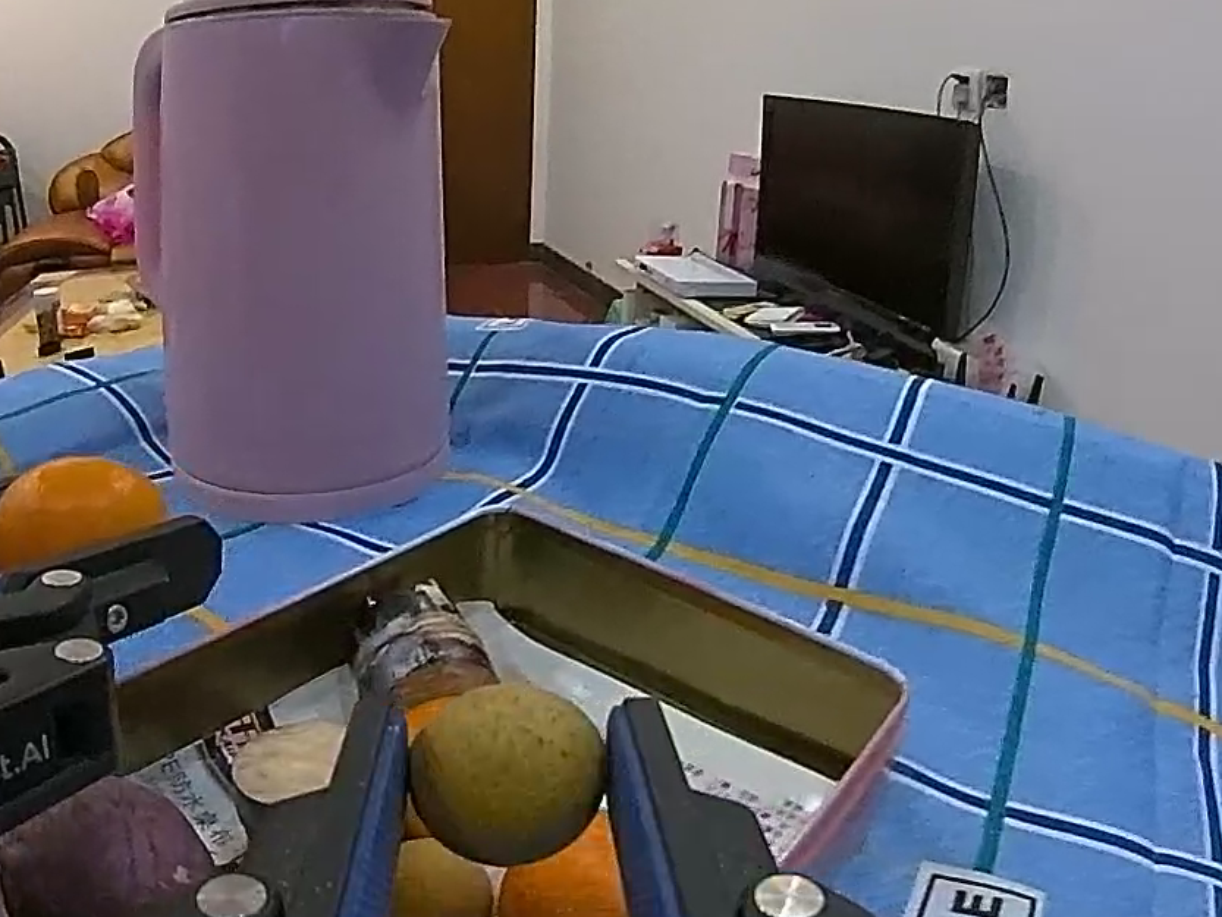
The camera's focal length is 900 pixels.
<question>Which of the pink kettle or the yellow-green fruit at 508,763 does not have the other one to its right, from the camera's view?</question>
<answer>the yellow-green fruit</answer>
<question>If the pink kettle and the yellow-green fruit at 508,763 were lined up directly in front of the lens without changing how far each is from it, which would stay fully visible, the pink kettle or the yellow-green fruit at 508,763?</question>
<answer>the yellow-green fruit</answer>
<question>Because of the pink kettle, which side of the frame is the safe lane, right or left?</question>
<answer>right</answer>
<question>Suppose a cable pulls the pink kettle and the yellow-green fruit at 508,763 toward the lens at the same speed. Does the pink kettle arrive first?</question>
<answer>no</answer>
